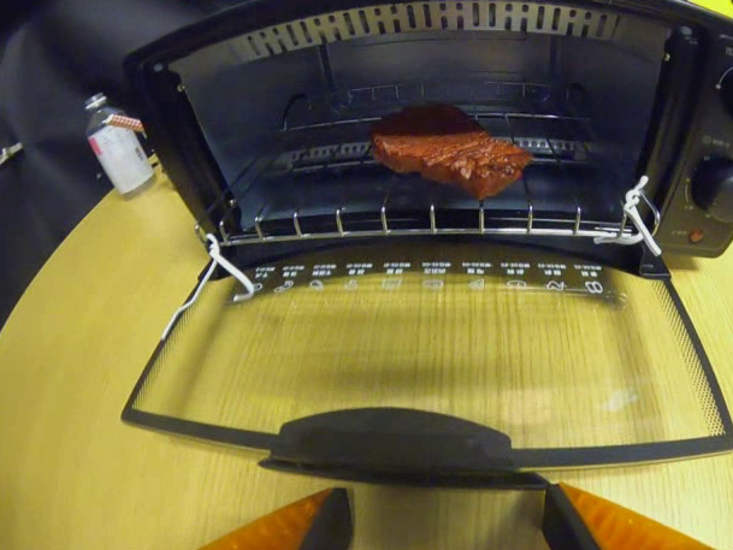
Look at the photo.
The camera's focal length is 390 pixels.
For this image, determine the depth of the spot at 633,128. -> 163 mm
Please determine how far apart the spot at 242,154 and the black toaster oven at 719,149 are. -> 276 mm
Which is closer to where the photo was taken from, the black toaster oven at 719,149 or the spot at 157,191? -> the black toaster oven at 719,149
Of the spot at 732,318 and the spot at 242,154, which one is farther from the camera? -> the spot at 242,154
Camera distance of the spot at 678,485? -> 108 mm
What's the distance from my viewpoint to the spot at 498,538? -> 115 mm
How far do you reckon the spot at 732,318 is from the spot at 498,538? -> 204 mm
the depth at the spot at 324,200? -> 277 mm
